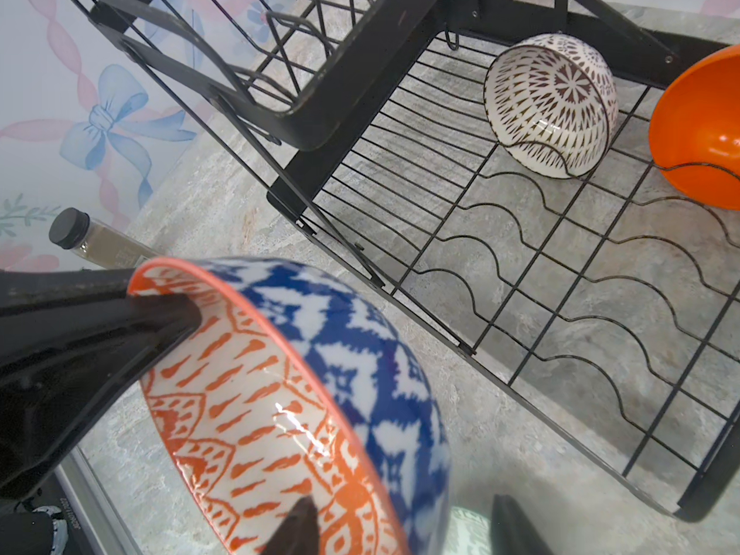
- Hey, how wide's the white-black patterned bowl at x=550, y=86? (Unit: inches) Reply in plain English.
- 4.4 inches wide.
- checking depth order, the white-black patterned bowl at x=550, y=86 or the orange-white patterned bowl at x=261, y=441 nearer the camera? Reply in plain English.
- It's the orange-white patterned bowl.
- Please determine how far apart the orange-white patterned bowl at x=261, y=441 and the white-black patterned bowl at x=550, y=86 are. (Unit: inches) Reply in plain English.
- ~13.5 inches
